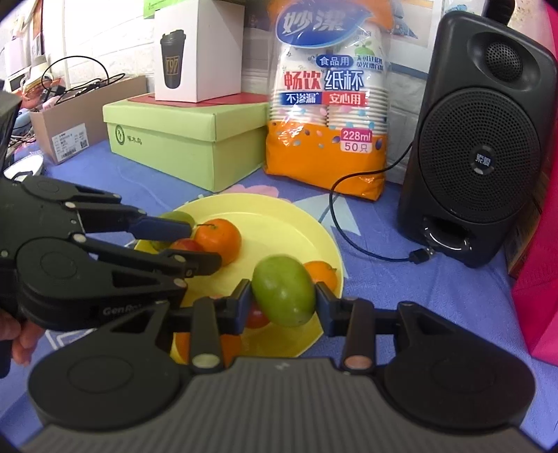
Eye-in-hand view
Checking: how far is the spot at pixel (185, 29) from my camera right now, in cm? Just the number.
25.0
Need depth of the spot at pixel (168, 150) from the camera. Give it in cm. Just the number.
30.7
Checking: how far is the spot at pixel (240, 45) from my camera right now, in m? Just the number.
0.322
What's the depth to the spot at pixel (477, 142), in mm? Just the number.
160
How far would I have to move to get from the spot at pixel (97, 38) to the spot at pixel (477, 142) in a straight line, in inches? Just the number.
37.0
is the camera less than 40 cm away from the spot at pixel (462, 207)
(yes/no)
yes
